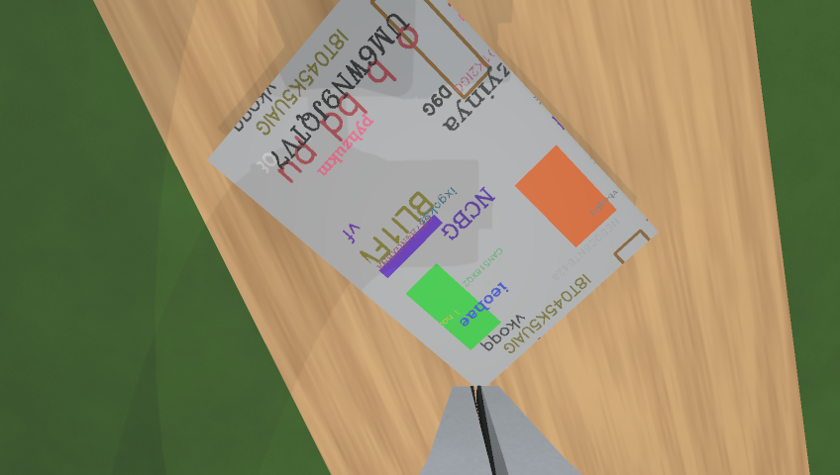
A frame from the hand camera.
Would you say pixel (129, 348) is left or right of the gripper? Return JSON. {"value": "left"}
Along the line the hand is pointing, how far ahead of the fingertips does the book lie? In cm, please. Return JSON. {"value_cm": 12.2}
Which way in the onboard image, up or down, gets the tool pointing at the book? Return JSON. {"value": "up"}
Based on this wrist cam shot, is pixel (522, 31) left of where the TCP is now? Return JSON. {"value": false}
